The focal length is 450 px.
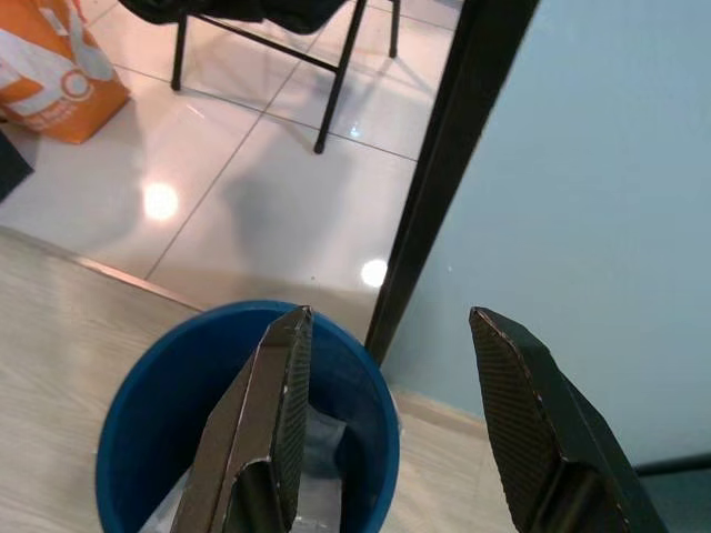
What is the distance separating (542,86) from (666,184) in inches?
3.81

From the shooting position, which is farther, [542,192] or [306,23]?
[306,23]

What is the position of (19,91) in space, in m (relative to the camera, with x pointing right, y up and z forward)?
(-0.648, 0.333, 0.866)

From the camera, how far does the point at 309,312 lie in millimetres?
106

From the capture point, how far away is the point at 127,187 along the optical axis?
950 millimetres

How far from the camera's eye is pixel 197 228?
92.0 cm

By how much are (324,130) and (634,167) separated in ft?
2.71

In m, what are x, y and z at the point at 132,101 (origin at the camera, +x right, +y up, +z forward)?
(-0.531, 0.387, 1.066)

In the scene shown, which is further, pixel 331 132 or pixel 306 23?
pixel 331 132

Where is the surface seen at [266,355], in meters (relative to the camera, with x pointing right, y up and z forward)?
(-0.017, -0.017, 0.086)

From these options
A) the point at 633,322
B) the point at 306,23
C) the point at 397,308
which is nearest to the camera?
the point at 633,322

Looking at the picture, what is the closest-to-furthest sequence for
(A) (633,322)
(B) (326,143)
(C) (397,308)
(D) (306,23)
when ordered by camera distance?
(A) (633,322)
(C) (397,308)
(D) (306,23)
(B) (326,143)

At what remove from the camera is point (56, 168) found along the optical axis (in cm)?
95.7

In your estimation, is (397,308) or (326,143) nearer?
(397,308)

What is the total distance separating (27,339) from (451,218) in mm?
804

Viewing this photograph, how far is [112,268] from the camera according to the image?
2.840 feet

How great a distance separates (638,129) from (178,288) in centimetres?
79.8

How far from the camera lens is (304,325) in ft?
0.33

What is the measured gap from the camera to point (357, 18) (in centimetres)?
90.1

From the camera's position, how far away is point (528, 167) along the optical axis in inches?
11.04

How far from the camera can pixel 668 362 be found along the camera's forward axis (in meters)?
0.41

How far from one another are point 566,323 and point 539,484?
373 millimetres

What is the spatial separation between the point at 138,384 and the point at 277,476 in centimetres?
45.6
